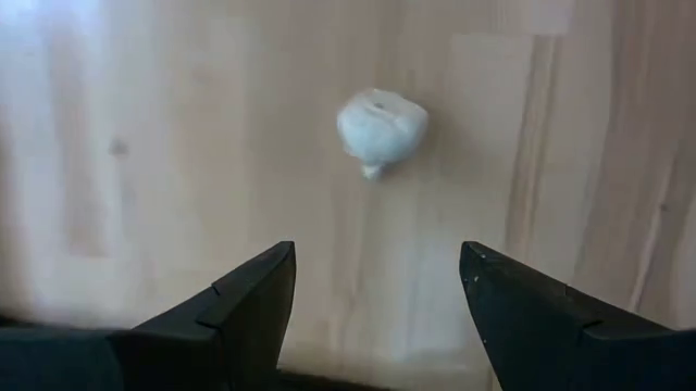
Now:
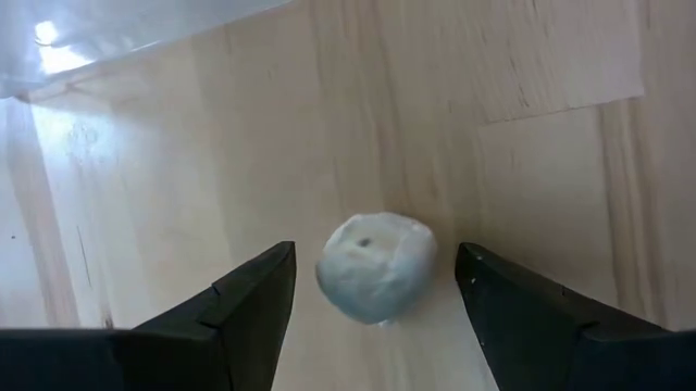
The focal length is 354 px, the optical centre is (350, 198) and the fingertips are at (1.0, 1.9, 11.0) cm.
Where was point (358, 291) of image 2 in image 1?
[369, 135]
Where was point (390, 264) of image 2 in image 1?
[397, 124]
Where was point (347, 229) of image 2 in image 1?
[367, 95]
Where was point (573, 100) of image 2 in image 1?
[521, 29]
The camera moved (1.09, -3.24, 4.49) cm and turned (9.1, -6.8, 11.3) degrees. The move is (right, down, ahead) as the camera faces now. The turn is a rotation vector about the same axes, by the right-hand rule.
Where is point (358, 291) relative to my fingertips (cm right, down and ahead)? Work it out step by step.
Match in image 1: (369, 135)
Lens distortion: small
With the camera's turn undone = (369, 135) rotated by (-9.1, 6.8, -11.3) degrees = (404, 185)
Parallax in y = 185 - 291 = -106 px
Pixels from centre = 185 - 198 = -13 px
Depth = (focal length * move down - pixels from centre * move ahead) / parallax = (354 * (-3.24) - (-13) * 4.49) / (-106) = (-1146.96 - (-58.37)) / (-106) = -1088.59 / (-106) = 10.3 cm
Right of the camera = (x - centre x) * depth / focal length = (358 - 350) * 10.3 / 354 = 0.2 cm
Down from the camera = (y - centre y) * depth / focal length = (291 - 198) * 10.3 / 354 = 2.7 cm
From the fingertips = (right, down, depth) - fingertips = (0.2, 2.7, 10.3) - (1.0, 1.9, 11.0) = (-0.8, 0.8, -0.7) cm
Between the fingers? yes
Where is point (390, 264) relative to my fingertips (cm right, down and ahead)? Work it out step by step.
Match in image 1: (397, 124)
Lens distortion: small
With the camera's turn undone = (397, 124) rotated by (-9.1, 6.8, -11.3) degrees = (429, 168)
Parallax in y = 168 - 264 = -96 px
Pixels from centre = 168 - 198 = -30 px
Depth = (focal length * move down - pixels from centre * move ahead) / parallax = (354 * (-3.24) - (-30) * 4.49) / (-96) = (-1146.96 - (-134.7)) / (-96) = -1012.26 / (-96) = 10.5 cm
Right of the camera = (x - centre x) * depth / focal length = (390 - 350) * 10.5 / 354 = 1.2 cm
Down from the camera = (y - centre y) * depth / focal length = (264 - 198) * 10.5 / 354 = 2.0 cm
From the fingertips = (right, down, depth) - fingertips = (1.2, 2.0, 10.5) - (1.0, 1.9, 11.0) = (0.2, 0.1, -0.5) cm
Between the fingers? yes
